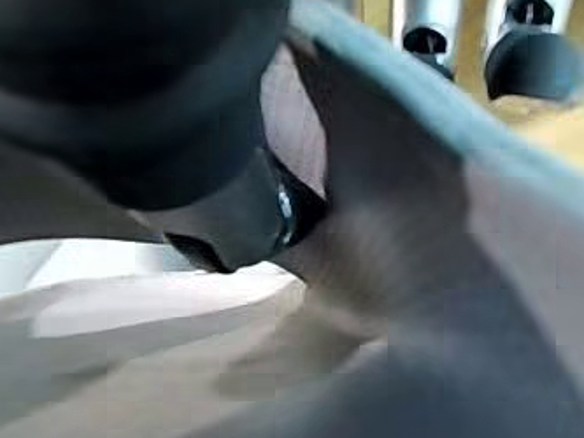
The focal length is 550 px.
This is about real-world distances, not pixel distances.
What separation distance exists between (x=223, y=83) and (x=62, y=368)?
2.01 inches

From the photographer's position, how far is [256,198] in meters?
0.087

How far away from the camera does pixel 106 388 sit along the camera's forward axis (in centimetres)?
7.7

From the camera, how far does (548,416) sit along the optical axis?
0.230 ft

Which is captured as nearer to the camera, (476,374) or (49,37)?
(49,37)

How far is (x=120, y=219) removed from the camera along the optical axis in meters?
0.127

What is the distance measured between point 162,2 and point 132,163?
0.021m

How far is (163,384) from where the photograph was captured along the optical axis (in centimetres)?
7.5

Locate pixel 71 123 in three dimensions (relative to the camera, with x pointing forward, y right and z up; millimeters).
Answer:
(61, -24, 11)

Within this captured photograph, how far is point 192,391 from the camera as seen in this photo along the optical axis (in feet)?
0.236

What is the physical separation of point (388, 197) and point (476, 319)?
0.023 metres

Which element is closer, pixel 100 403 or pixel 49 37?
pixel 49 37

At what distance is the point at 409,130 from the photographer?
0.082m

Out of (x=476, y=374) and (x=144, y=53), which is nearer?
(x=144, y=53)

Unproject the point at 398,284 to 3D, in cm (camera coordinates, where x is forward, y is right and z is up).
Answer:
(9.6, 1.9, -1.1)

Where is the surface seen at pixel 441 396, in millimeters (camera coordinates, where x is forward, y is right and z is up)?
(83, 22, -26)

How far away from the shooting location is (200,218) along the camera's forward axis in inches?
3.22

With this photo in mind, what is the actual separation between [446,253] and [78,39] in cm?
6.1

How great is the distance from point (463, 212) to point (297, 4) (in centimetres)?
4.5

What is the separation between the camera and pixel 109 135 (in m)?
0.062
